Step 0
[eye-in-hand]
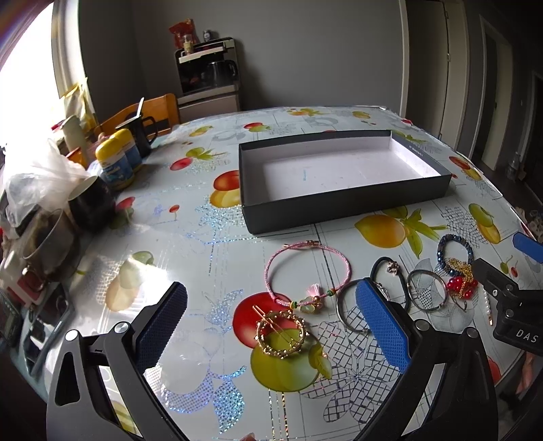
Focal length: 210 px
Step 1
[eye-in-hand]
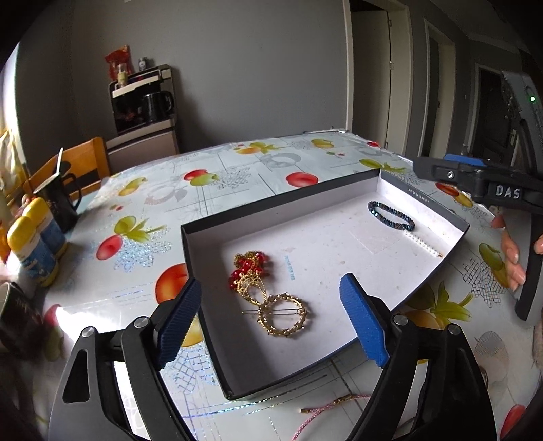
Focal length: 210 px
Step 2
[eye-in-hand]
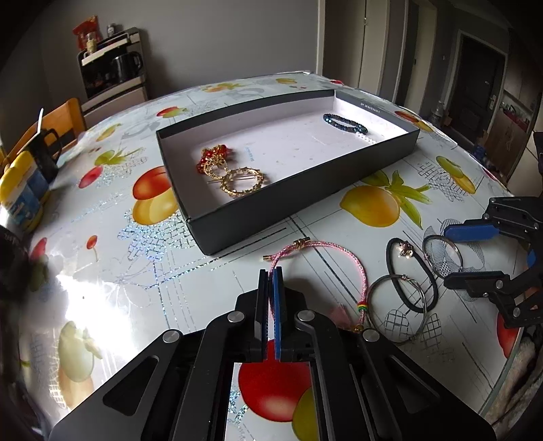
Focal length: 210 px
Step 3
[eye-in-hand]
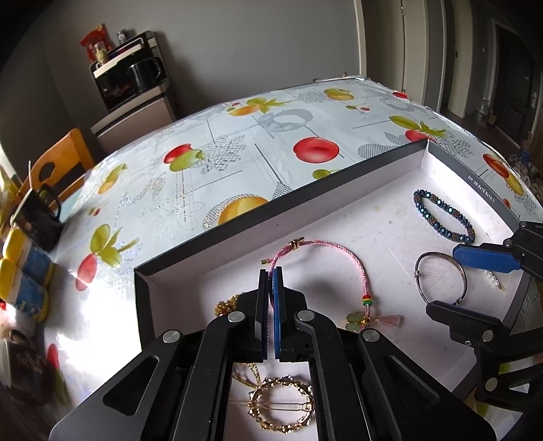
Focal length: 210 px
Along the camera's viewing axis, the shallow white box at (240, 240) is 147 mm out.
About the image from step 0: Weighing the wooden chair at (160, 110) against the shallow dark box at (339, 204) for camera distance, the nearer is the shallow dark box.
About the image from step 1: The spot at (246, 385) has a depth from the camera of 114 mm.
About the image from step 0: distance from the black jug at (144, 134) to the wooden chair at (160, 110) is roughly 264 mm
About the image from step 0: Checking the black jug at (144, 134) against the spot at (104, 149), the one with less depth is the spot at (104, 149).
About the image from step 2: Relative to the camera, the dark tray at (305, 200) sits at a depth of 163 mm.
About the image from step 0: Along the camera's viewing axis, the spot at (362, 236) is 208 mm out.
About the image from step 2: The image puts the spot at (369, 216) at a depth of 165 mm.
